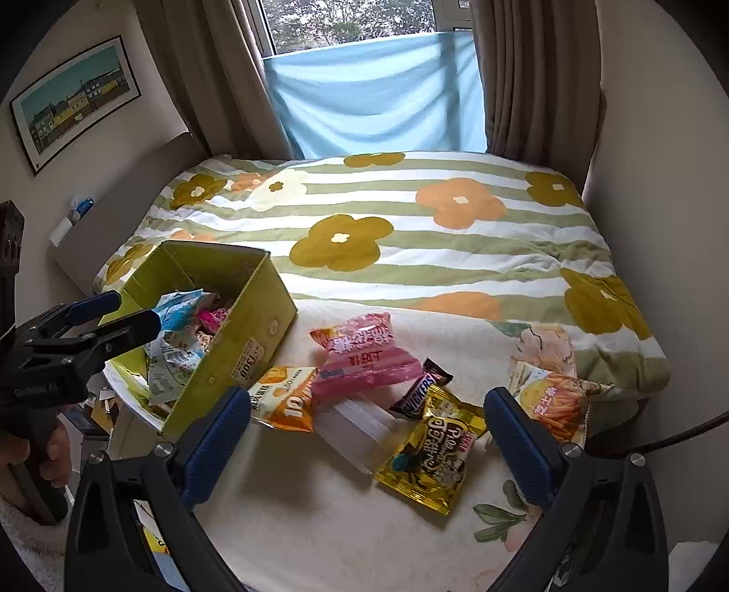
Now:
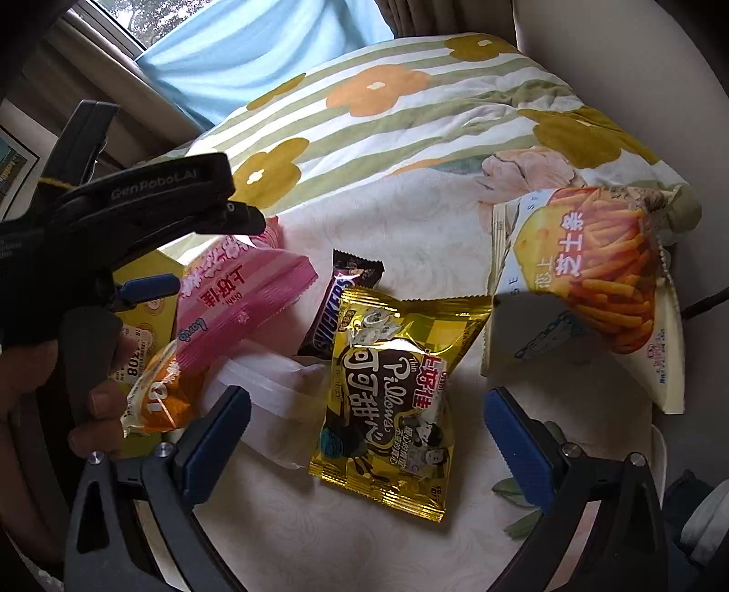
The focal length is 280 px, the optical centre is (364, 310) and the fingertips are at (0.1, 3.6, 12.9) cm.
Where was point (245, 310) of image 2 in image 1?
[373, 376]
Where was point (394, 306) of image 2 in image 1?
[455, 402]
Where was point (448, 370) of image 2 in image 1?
[475, 439]
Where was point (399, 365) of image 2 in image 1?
[455, 431]
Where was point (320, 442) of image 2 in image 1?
[392, 461]
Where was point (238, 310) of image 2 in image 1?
[369, 374]
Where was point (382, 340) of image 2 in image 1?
[449, 418]
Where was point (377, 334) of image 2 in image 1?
[447, 414]
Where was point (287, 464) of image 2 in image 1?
[364, 470]
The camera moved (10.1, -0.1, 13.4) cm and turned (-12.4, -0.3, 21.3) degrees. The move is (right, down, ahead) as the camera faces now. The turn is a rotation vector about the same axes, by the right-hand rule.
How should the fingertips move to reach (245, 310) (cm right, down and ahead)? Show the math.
In image 1: (373, 376)
Lens distortion: small
Without the rotation = (373, 376) rotated by (12.4, 0.3, -21.3) degrees = (386, 308)
Parallax in x = 386 - 245 = 141 px
Pixels from centre = 386 - 364 = 22 px
Depth = (focal length * move right - pixels from centre * move ahead) / parallax = (280 * 10.1 - 22 * 13.4) / 141 = (2828 - 294.8) / 141 = 2533.2 / 141 = 18.0 cm
Right of the camera ≈ -8.2 cm
Down from the camera ≈ 0.0 cm
Offset = (right, down, depth) - fingertips = (-8.2, 0.0, 18.0) - (0.1, 3.6, 12.9) = (-8.3, -3.6, 5.1) cm
If I closed now, would that point be between the fingertips? no
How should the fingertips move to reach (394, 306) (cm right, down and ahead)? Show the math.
In image 1: (455, 402)
Lens distortion: too large to triangulate
Estimated depth ≈ 15.1 cm
Right of the camera = (x - centre x) * depth / focal length = (394 - 364) * 15.1 / 280 = 1.6 cm
Down from the camera = (y - centre y) * depth / focal length = (306 - 310) * 15.1 / 280 = -0.2 cm
Offset = (right, down, depth) - fingertips = (1.6, -0.2, 15.1) - (0.1, 3.6, 12.9) = (1.5, -3.8, 2.2) cm
If I closed now, would that point be between the fingertips? no
